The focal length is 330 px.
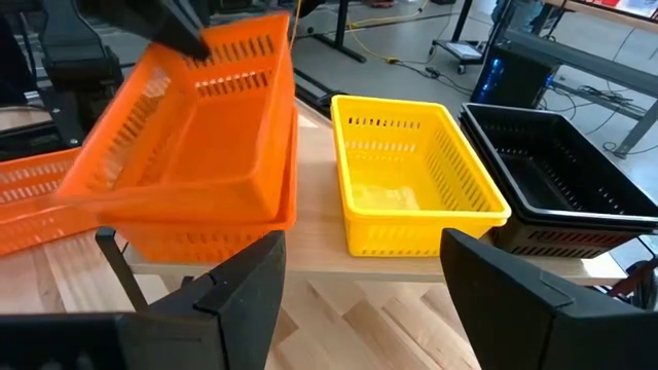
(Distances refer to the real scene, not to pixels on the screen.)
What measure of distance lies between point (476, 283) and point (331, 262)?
182 millimetres

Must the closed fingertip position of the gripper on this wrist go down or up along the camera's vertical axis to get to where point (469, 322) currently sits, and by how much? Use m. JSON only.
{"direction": "down", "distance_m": 0.018}

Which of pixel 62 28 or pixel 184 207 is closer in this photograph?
pixel 184 207

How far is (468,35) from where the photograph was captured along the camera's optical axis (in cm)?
414.1

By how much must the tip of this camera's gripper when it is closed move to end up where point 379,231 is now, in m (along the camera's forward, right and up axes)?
(0.124, 0.020, -0.014)

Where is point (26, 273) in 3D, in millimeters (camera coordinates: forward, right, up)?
(376, -353, -102)

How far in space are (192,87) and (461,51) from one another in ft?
12.64

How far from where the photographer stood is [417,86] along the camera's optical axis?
3.12 m

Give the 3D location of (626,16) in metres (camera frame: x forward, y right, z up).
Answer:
(2.302, 2.021, 1.168)

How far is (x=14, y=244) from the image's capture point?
379 mm

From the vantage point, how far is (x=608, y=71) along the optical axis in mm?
2528

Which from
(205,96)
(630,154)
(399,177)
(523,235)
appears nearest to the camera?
(523,235)

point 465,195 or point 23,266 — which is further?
point 23,266

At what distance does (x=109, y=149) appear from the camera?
19.7cm

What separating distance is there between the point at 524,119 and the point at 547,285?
33.3 centimetres

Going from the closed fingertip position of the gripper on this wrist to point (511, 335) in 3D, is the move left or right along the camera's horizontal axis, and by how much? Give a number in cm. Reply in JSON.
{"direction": "right", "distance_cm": 2.7}

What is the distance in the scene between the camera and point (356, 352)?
1.150 feet

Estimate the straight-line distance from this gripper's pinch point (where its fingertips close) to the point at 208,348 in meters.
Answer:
0.06

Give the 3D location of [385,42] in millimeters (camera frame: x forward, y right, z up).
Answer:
(3990, 587, 1707)

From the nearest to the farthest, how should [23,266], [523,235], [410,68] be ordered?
[523,235]
[23,266]
[410,68]

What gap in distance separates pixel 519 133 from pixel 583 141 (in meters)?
0.06

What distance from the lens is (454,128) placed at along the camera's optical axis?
29.5cm

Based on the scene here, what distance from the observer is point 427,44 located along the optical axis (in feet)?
13.46

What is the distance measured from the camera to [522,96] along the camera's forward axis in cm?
270.6

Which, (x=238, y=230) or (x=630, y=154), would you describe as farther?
(x=630, y=154)

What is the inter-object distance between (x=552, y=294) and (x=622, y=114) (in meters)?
3.63

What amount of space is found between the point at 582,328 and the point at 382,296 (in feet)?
1.21
